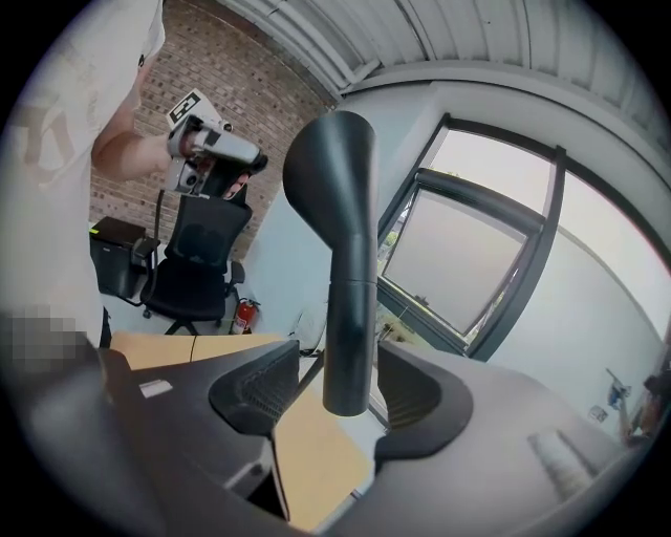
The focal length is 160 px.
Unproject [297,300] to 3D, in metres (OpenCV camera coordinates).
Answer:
(-0.269, 0.230, 1.014)

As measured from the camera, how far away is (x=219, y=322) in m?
1.198

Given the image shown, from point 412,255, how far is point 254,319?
137.2cm

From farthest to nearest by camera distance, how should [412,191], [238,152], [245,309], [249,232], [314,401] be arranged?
[249,232] > [245,309] > [412,191] > [314,401] > [238,152]

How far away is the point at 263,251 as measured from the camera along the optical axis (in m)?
1.439

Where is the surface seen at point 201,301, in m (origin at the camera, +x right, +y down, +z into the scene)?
(-0.833, 0.220, 0.785)

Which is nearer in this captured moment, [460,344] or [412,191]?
[460,344]

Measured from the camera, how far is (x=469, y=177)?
2.716 ft

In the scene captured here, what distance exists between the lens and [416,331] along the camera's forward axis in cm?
79.3

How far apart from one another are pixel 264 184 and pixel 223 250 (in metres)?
0.802

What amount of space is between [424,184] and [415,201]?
5.64 inches

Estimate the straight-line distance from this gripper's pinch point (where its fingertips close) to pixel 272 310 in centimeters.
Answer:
121.4

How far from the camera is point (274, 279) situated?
1225mm

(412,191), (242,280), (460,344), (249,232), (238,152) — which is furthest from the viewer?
(249,232)

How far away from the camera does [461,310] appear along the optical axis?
0.890 m

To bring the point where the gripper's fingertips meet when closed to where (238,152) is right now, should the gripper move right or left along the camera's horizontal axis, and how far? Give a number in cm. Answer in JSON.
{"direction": "left", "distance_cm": 11.9}

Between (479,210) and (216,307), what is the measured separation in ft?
5.656

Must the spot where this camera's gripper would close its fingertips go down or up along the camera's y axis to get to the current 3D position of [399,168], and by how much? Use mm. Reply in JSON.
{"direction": "up", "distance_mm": 673}

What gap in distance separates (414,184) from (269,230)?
51.04 inches

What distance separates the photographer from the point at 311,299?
104.3cm

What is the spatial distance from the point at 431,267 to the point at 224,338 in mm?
1225

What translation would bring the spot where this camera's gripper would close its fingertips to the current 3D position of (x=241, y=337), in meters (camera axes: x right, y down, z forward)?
(-0.345, 0.208, 0.393)

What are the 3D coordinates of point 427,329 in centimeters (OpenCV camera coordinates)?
(48.2, 34.8, 76.1)

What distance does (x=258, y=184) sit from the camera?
4.516 ft

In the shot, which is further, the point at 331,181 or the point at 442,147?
the point at 442,147

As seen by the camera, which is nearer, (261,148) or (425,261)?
(425,261)

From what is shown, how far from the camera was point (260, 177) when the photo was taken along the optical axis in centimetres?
135.5
